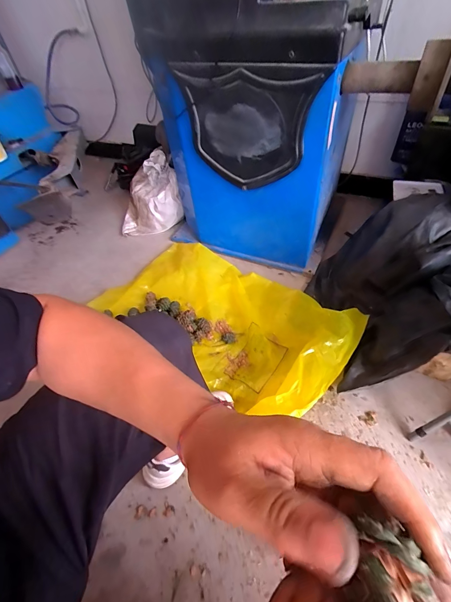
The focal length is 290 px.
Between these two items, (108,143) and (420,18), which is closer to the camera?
(420,18)

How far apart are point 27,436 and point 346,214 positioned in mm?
1484

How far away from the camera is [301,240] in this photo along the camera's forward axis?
3.534 ft

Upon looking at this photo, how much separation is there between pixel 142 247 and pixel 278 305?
2.449 feet

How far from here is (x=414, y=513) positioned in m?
0.13

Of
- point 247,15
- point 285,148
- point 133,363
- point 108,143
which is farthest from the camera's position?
point 108,143

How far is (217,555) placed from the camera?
1.996ft

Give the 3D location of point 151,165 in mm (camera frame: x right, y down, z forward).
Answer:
(-302, -555, 1190)

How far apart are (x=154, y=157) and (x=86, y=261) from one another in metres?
0.58

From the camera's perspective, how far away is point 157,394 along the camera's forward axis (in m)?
0.23

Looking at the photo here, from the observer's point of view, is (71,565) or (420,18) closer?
(71,565)

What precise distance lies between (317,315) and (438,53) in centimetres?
67.3

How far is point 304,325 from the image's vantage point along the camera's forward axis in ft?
3.03

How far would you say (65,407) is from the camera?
35.1cm

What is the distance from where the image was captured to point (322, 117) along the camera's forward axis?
0.74 metres

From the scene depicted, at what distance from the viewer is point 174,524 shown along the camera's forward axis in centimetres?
65.8

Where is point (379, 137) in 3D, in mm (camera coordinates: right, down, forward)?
(645, -686, 1219)

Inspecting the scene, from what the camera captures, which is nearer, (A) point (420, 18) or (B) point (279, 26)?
(B) point (279, 26)

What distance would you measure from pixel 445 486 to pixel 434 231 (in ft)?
2.27

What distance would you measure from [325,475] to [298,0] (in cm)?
94.8

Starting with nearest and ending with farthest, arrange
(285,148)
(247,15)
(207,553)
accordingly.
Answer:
(207,553), (247,15), (285,148)

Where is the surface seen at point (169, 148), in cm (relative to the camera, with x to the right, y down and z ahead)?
(-23.6, -63.6, 121.7)

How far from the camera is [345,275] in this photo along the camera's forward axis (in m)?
1.06
